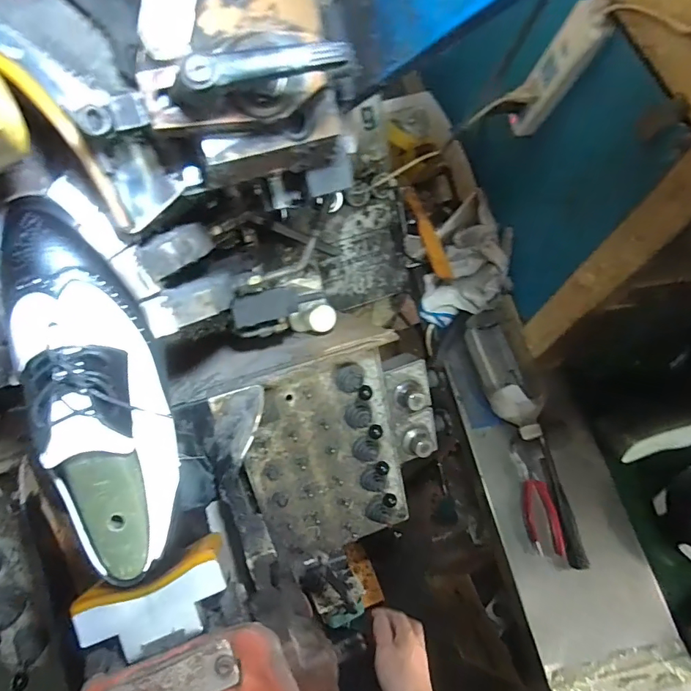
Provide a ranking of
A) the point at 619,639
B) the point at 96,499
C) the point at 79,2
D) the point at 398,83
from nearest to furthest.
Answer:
the point at 96,499 < the point at 79,2 < the point at 619,639 < the point at 398,83

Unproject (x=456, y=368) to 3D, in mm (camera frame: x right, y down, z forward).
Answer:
(201, 50, 872)

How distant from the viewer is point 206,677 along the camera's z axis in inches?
10.34

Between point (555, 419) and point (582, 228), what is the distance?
1.051ft

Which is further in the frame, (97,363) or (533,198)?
(533,198)

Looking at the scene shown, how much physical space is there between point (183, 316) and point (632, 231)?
21.68 inches

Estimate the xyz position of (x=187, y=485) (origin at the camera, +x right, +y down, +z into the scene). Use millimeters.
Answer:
(-196, 175, 527)

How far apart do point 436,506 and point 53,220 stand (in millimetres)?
1373

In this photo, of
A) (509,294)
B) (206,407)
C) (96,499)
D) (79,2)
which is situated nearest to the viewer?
(96,499)

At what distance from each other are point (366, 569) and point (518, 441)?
0.699 metres

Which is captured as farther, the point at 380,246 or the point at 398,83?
the point at 398,83

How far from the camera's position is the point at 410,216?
923 millimetres

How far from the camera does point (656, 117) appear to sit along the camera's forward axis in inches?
22.53

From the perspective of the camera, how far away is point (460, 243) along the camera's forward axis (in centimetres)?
86.3

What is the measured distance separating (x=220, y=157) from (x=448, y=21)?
0.510 ft

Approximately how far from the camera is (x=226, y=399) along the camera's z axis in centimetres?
51.8

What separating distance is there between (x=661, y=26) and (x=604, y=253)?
23.8 cm

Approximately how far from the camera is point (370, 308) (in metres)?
0.954

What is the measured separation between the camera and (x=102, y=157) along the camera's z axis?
31.5 centimetres

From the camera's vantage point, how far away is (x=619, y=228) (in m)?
0.636

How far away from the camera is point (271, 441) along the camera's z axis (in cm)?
66.2

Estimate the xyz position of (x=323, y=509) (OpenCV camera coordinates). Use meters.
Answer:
(-0.039, 0.274, 0.720)
